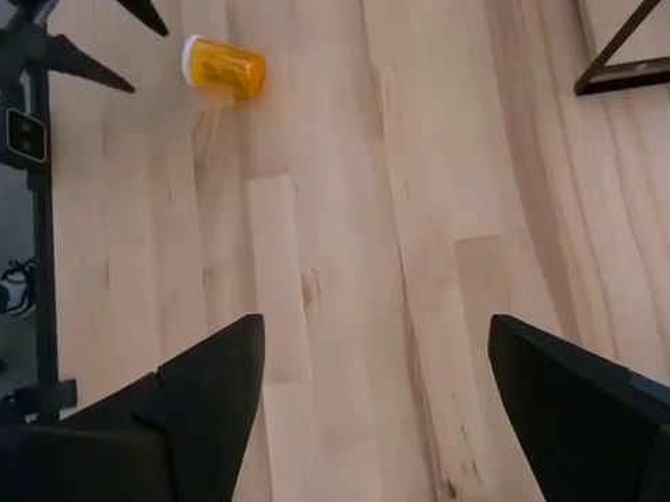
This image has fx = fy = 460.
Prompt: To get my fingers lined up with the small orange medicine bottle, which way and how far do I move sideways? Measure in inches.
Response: 5 inches left

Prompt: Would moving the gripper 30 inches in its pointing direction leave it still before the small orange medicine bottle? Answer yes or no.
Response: No

